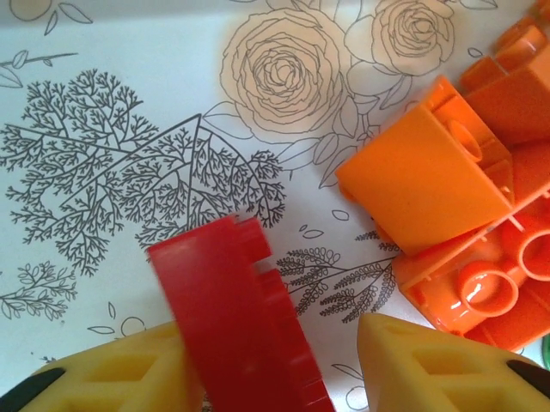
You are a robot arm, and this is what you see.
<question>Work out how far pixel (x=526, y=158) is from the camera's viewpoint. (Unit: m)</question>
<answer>~0.081 meters</answer>
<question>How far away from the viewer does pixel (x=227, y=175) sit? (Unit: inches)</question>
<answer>~4.0 inches</answer>
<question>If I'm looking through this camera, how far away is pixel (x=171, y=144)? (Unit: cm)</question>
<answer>~10.0 centimeters</answer>
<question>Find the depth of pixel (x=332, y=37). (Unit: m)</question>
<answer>~0.101 meters</answer>
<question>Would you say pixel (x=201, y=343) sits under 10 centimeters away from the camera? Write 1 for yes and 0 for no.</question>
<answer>1</answer>
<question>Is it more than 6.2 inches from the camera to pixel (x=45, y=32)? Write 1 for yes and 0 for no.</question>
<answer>0</answer>
